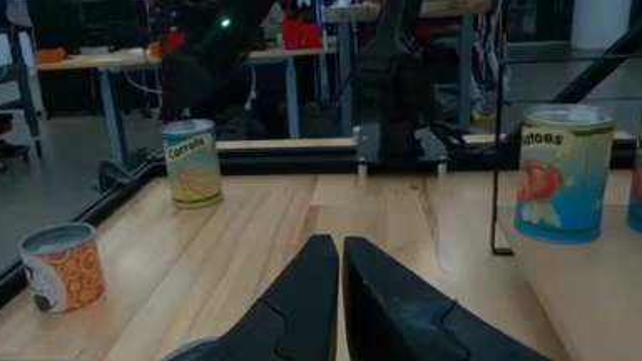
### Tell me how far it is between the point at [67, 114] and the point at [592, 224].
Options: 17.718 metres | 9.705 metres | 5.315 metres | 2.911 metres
5.315 metres

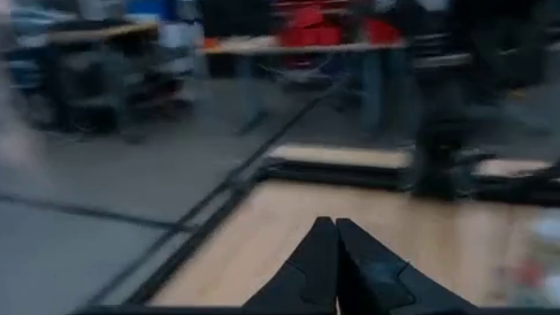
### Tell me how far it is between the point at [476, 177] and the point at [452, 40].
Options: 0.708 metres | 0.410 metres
0.410 metres

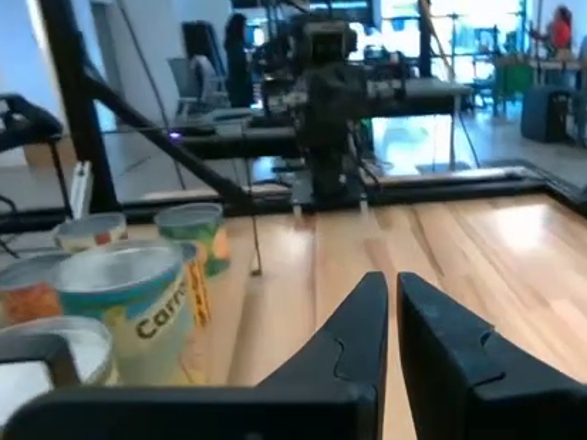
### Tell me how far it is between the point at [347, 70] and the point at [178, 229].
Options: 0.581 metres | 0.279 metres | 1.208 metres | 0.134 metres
0.279 metres

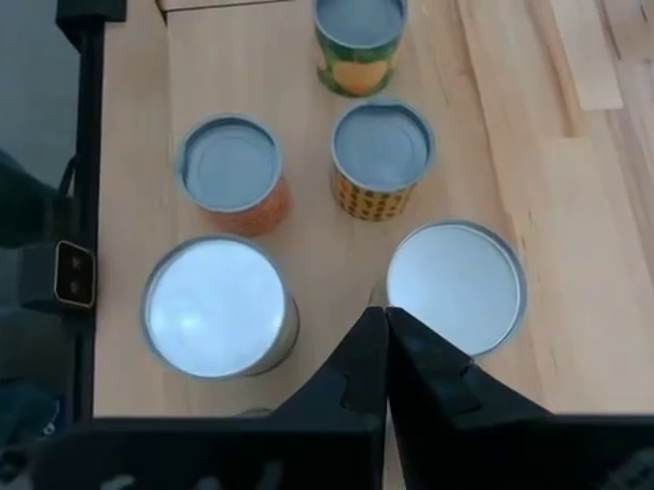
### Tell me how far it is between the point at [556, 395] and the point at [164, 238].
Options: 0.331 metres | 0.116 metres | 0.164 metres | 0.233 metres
0.331 metres

